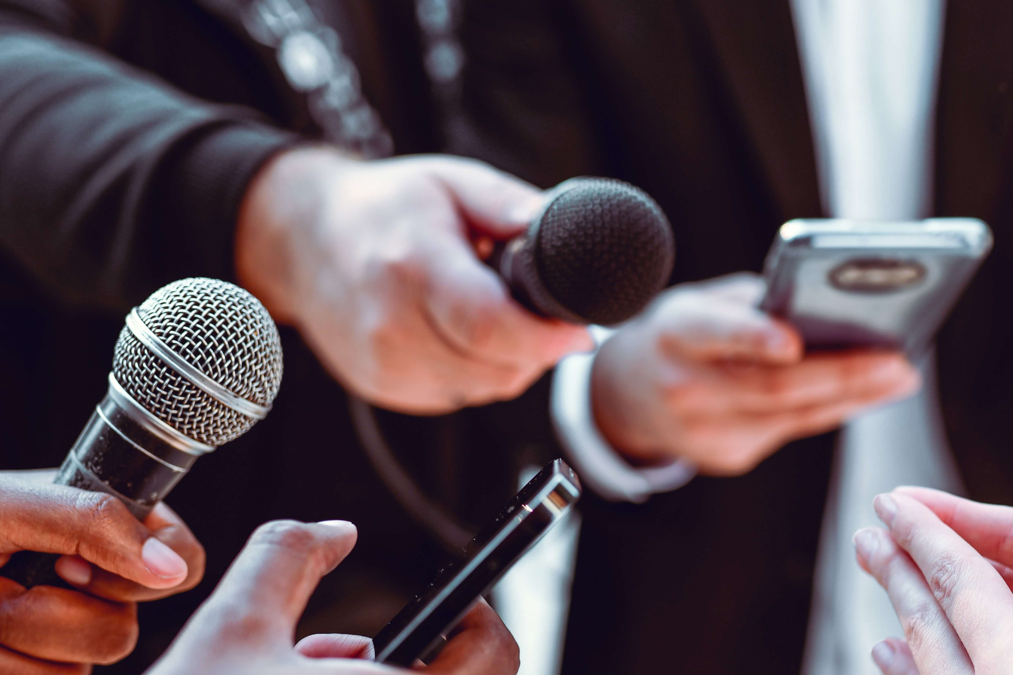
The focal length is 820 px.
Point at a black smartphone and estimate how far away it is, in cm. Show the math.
Pixel: (478, 567)
Endpoints: (381, 662), (571, 469)
Size in the image = sqrt((571 - 381)^2 + (662 - 469)^2) = 271 px
True size ≈ 7.3 cm
Distance = focal length * true size / size in the image = 820 * 7.3 / 271 = 22.1 cm
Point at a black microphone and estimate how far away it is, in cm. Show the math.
Pixel: (590, 254)
Endpoints: (504, 278), (671, 230)
Size in the image = sqrt((671 - 504)^2 + (278 - 230)^2) = 174 px
True size ≈ 6.5 cm
Distance = focal length * true size / size in the image = 820 * 6.5 / 174 = 30.6 cm
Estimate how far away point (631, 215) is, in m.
0.302
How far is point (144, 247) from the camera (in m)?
0.352
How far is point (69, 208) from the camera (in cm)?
35.7
